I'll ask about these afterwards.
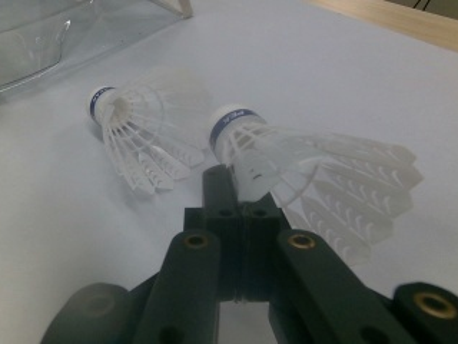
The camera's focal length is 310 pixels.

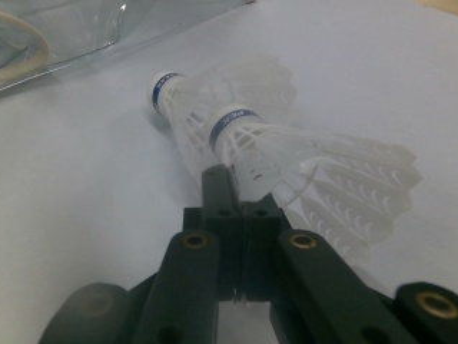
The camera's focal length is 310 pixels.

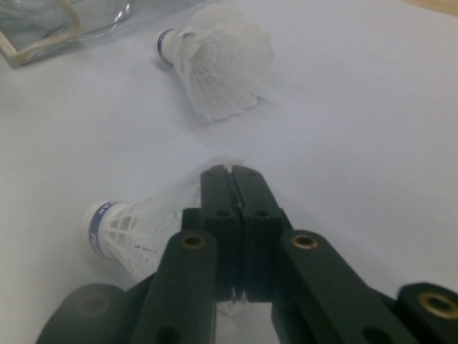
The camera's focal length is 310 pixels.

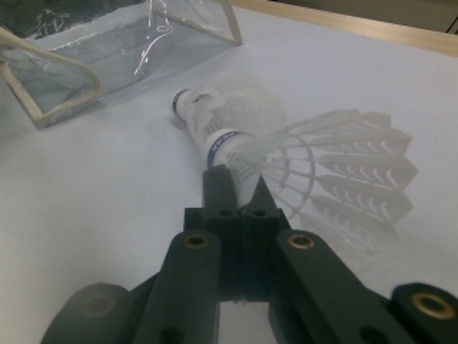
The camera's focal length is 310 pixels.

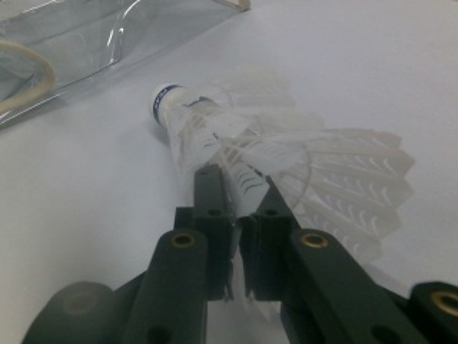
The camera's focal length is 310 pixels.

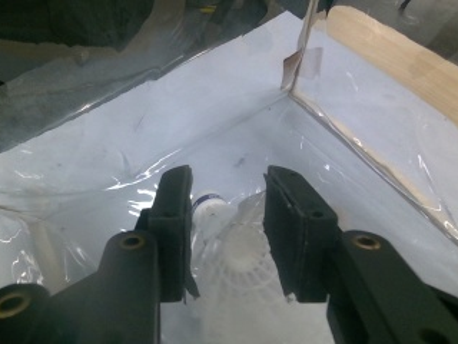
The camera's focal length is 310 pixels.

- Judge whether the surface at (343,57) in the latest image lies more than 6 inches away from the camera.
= yes
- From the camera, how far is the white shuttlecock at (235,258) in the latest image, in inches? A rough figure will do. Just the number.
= 8
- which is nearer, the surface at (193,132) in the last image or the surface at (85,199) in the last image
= surface at (85,199) in the last image
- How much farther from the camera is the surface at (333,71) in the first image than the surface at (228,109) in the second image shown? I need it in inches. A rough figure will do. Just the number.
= 4
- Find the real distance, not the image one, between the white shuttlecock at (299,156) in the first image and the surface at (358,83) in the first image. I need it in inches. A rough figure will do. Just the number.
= 5
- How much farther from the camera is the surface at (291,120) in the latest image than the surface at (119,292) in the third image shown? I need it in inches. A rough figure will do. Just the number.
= 8
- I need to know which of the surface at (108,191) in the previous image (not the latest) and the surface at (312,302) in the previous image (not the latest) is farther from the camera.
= surface at (108,191) in the previous image (not the latest)
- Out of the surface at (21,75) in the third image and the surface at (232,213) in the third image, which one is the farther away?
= surface at (21,75) in the third image
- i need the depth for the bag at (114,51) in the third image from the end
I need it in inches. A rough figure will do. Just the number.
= 15
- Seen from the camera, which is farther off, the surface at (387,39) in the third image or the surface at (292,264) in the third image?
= surface at (387,39) in the third image
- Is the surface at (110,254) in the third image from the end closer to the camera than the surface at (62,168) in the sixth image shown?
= yes
